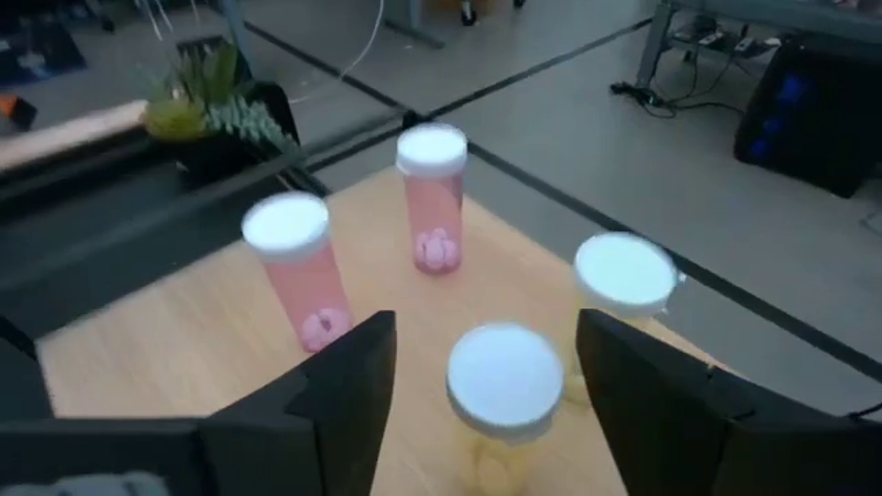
Question: In the tool frame, what is the left/right and up/down move toward the white ribbed cap @ (285,222), in cm? Format: JSON Count right and up as positive.
Answer: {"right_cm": -5.9, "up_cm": 1.5}

Question: What distance separates the pink medicine bottle @ (433,145) from the camera, in cm? Format: JSON
Answer: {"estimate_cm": 16.7}

Question: How far sideways must you move the gripper to be aligned with the pink medicine bottle @ (433,145), in cm? Format: JSON Count right as positive.
Answer: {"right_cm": -1.4}

Question: Report the distance the white ribbed cap @ (285,222) lies ahead of the fingertips along the gripper's heading. I need it in cm. Format: JSON
Answer: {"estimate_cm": 3.7}

Question: in my own camera frame should I move up or down so I'm pointing straight at the pink medicine bottle @ (433,145)
Format: JSON
Answer: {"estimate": "up"}

